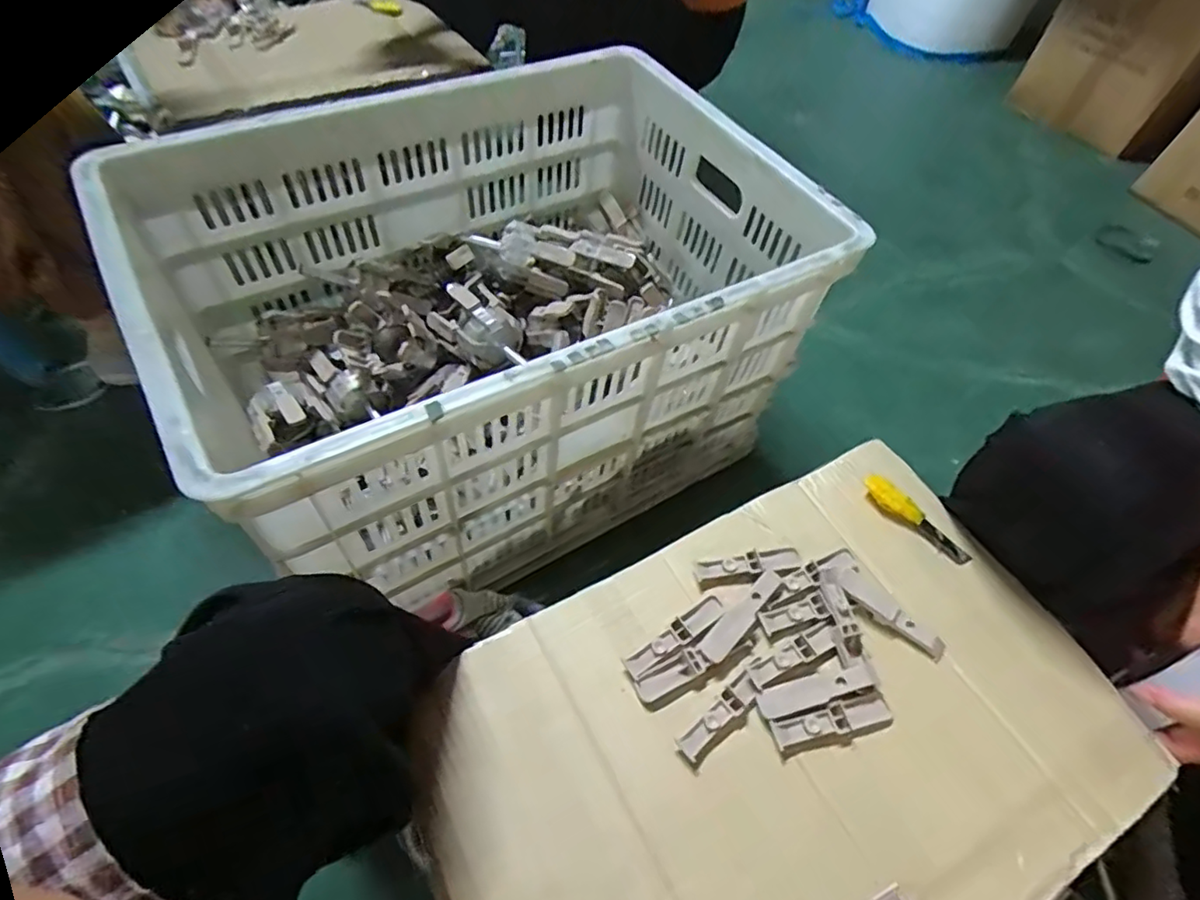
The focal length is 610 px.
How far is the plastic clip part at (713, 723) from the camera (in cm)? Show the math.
Edge pixels: (752, 681), (681, 756)
Real span parallel to the image plane ≈ 7.7 cm
Span in the image = √((752 − 681)² + (756 − 681)²) = 103 px
Depth = focal length × real span ÷ span in the image = 610 × 7.7 ÷ 103 = 45.6 cm
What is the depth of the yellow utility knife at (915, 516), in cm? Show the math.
Edge pixels: (864, 479), (966, 562)
Real span parallel to the image plane ≈ 12.3 cm
Span in the image = √((966 − 864)² + (562 − 479)²) = 132 px
Depth = focal length × real span ÷ span in the image = 610 × 12.3 ÷ 132 = 56.8 cm
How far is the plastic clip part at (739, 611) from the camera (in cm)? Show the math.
Edge pixels: (777, 574), (705, 658)
Real span parallel to the image plane ≈ 9.0 cm
Span in the image = √((777 − 705)² + (658 − 574)²) = 111 px
Depth = focal length × real span ÷ span in the image = 610 × 9.0 ÷ 111 = 49.5 cm
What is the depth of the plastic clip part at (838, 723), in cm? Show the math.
Edge pixels: (774, 740), (888, 706)
Real span parallel to the image plane ≈ 8.9 cm
Span in the image = √((888 − 774)² + (740 − 706)²) = 119 px
Depth = focal length × real span ÷ span in the image = 610 × 8.9 ÷ 119 = 45.6 cm
